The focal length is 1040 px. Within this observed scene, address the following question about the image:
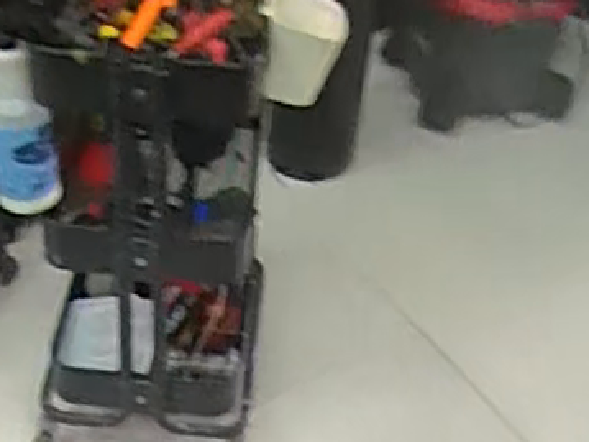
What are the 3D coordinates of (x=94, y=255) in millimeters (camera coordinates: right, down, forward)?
(-301, 52, 1559)

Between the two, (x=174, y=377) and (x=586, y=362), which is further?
(x=586, y=362)

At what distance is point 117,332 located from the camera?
1.710m

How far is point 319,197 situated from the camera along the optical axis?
7.980 feet

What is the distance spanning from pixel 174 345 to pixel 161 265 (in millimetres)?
287

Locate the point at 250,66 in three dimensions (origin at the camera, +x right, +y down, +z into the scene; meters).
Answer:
(-0.058, -0.202, 1.367)

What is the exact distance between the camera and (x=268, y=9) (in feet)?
4.547

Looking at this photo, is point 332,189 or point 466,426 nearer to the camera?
point 466,426

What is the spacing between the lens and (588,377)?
1.913 metres

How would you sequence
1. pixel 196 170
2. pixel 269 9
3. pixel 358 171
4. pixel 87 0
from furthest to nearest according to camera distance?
pixel 358 171 → pixel 196 170 → pixel 87 0 → pixel 269 9

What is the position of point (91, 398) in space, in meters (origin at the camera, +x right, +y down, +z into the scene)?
(-0.332, 0.289, 1.700)

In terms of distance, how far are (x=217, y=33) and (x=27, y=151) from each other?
305 millimetres

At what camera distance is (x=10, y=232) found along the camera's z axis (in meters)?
2.167

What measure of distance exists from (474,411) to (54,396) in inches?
30.46

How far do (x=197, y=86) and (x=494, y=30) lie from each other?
4.535ft

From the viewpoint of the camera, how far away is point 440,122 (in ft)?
8.647

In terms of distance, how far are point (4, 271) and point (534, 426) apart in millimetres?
1125

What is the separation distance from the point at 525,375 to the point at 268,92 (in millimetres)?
846

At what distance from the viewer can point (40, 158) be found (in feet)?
4.613

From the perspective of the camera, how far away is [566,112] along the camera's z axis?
2.745 meters

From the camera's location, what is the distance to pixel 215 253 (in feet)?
4.906

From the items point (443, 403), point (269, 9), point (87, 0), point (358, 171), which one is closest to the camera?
point (269, 9)

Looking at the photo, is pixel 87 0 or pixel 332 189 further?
pixel 332 189
